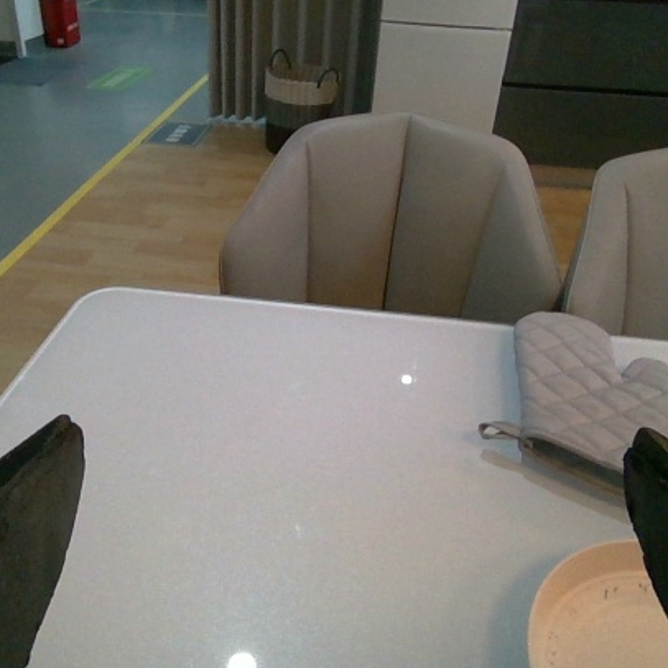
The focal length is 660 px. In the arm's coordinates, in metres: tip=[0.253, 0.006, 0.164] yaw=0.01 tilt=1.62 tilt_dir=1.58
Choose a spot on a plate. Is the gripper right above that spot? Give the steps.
Plate: pixel (599, 629)
Going straight down, the gripper lands: below the image
Gap right in the image ≈ 0.213 m
Gap up in the image ≈ 0.212 m
Image right, in the arm's axes = (cos(yaw), sin(yaw)) = (cos(0.01), sin(0.01)) = (1.000, 0.010)
Image up, in the arm's axes = (-sin(yaw), cos(yaw)) = (-0.010, 1.000)
Move = gap right · image right + gap up · image up = 0.213 · (1.000, 0.010) + 0.212 · (-0.010, 1.000) = (0.211, 0.214) m
New position = tip + move = (0.253, 0.006) + (0.211, 0.214) = (0.464, 0.220) m
Distance to move = √(0.211² + 0.214²) = 0.301 m
Lined up (within 0.02 m)? 0.301 ≥ 0.02, so no
